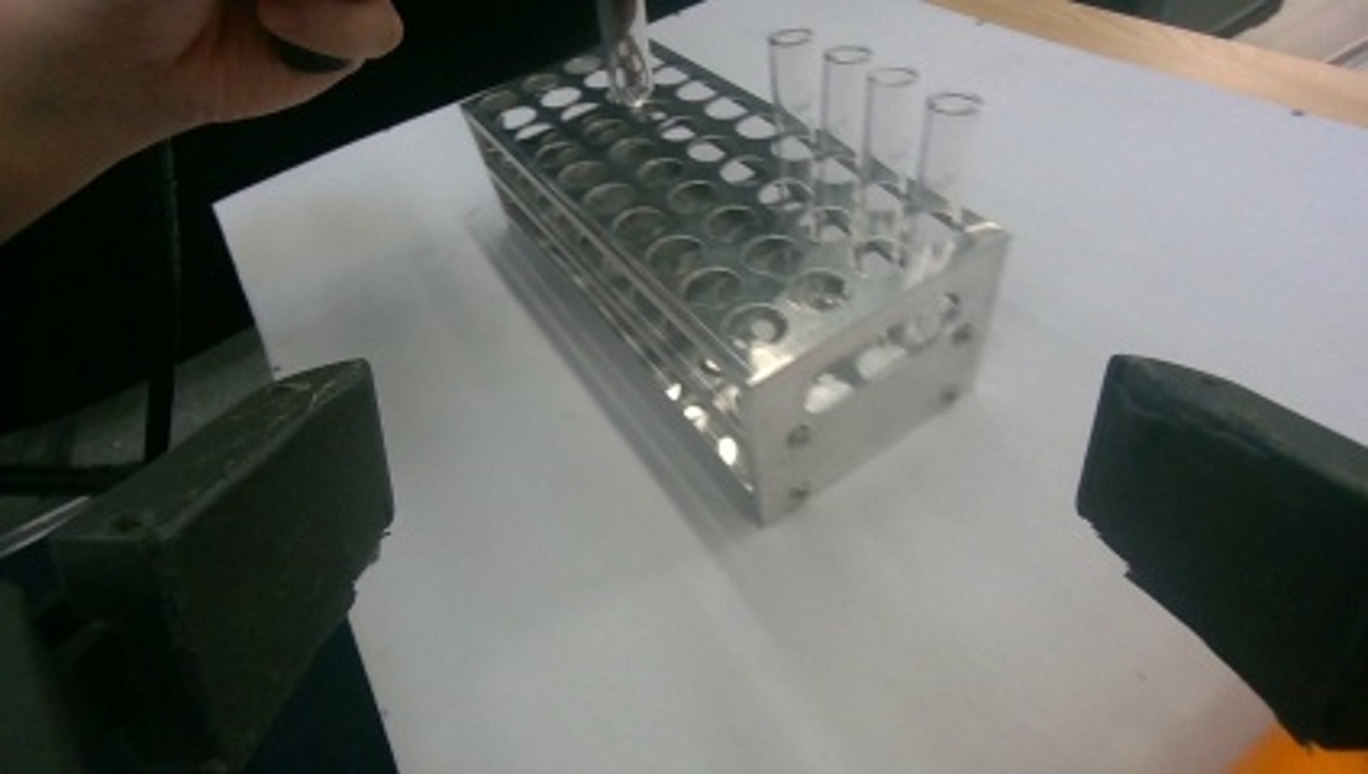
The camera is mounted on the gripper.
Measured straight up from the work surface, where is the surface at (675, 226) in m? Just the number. 0.074
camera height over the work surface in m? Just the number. 0.216
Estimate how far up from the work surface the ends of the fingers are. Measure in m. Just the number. 0.127
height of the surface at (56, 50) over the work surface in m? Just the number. 0.155
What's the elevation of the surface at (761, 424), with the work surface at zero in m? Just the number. 0.054
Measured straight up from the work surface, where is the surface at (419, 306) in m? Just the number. 0.000
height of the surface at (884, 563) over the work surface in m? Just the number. 0.000
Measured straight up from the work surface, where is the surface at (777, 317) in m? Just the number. 0.072
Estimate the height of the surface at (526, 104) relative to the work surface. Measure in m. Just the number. 0.072
